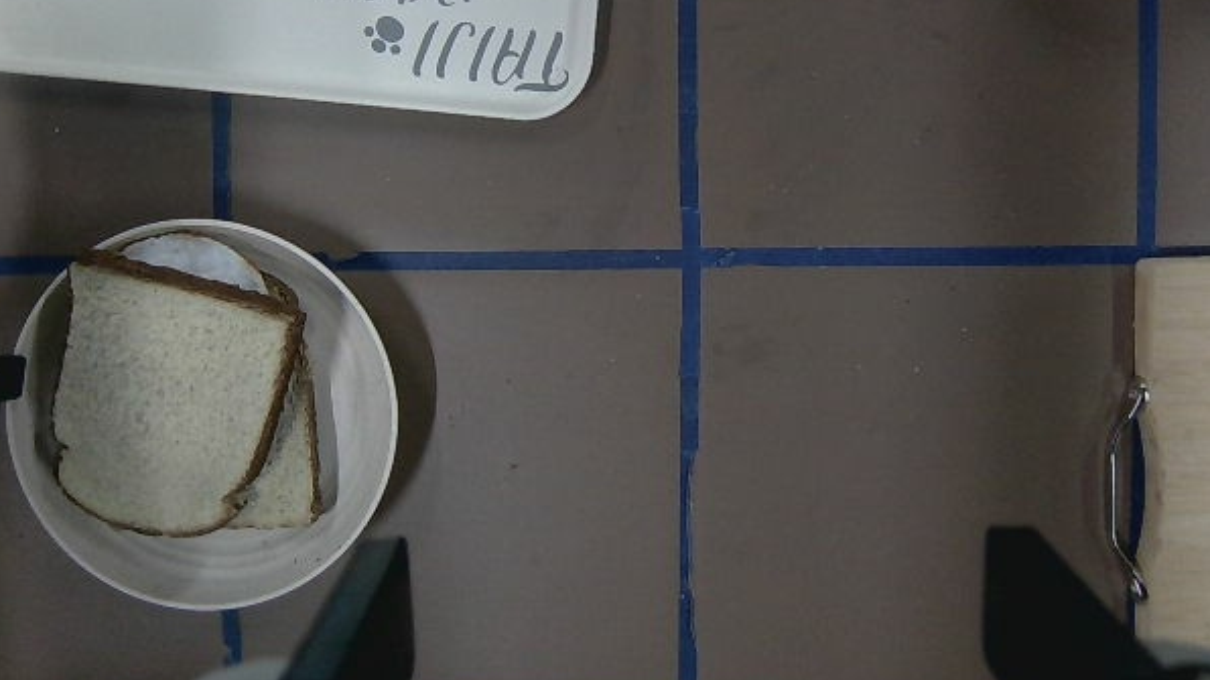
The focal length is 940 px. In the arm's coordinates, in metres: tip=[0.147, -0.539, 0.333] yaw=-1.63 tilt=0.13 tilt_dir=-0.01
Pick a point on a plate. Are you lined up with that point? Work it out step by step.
Plate: pixel (356, 398)
Spot straight below the gripper: (652, 336)
Error right in the picture ≈ -0.154 m
Error up in the picture ≈ -0.028 m
Picture right, in the arm's axes = (cos(yaw), sin(yaw)) = (cos(-1.63), sin(-1.63)) = (-0.059, -0.998)
Picture up, in the arm's axes = (-sin(yaw), cos(yaw)) = (0.998, -0.059)
Move = error right · picture right + error up · picture up = -0.154 · (-0.059, -0.998) + (-0.028) · (0.998, -0.059) = (-0.019, 0.155) m
Goal = tip + move = (0.147, -0.539) + (-0.019, 0.155) = (0.128, -0.384) m
Distance to move = √((-0.019)² + 0.155²) = 0.156 m
Lined up (within 0.02 m)? 0.156 ≥ 0.02, so no
